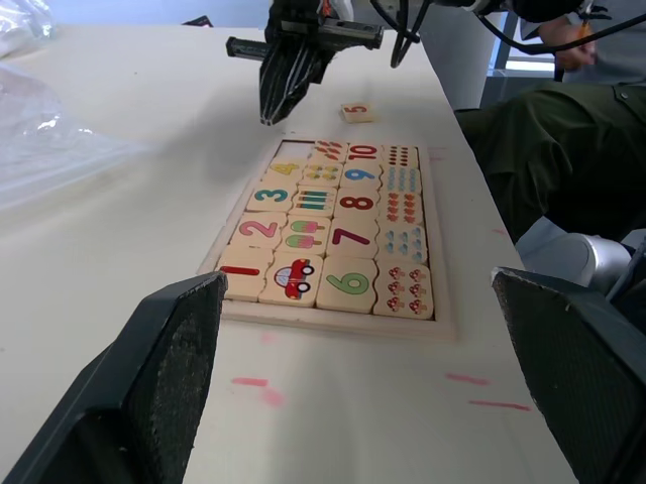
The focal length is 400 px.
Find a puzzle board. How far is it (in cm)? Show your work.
Pixel: (328, 244)
Edges: (224, 227), (441, 244)
Apparent span = sqrt((441 - 224)^2 + (244 - 227)^2) = 218 px
Real span: about 12.7 cm
Depth = focal length * real span / apparent span = 400 * 12.7 / 218 = 23.3 cm
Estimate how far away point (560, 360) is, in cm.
7.4
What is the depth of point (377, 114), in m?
0.390
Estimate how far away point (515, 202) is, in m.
0.744
